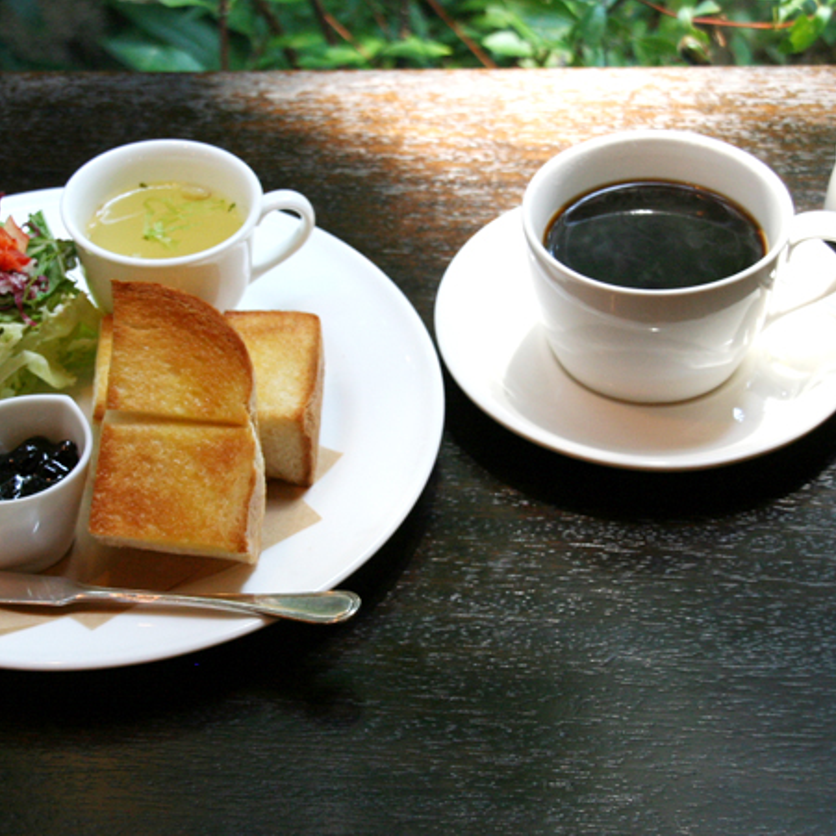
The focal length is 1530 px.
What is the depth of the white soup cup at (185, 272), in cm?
66.6
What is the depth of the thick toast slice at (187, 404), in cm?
58.3
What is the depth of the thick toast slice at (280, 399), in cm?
61.6
